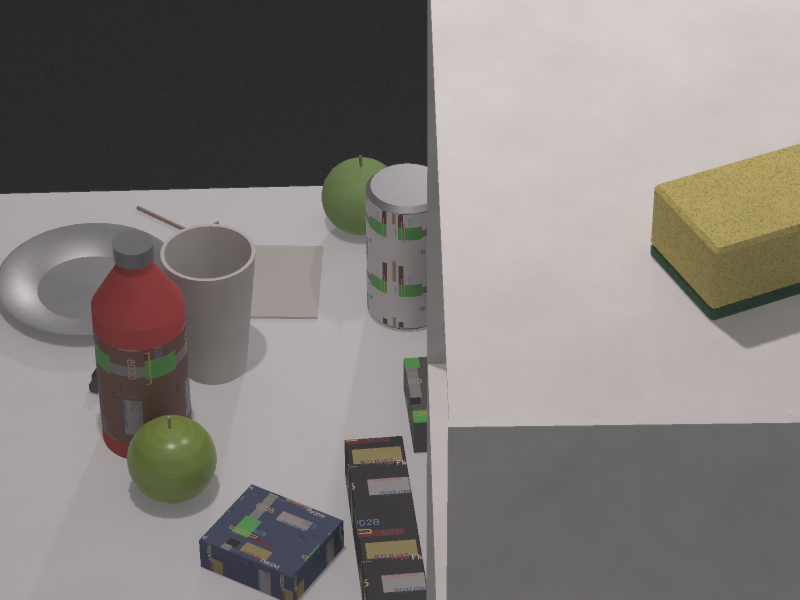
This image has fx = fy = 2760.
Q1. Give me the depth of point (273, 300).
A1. 2.25m.

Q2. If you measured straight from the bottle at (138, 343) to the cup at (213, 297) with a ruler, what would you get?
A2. 0.10m.

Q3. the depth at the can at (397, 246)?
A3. 2.16m.

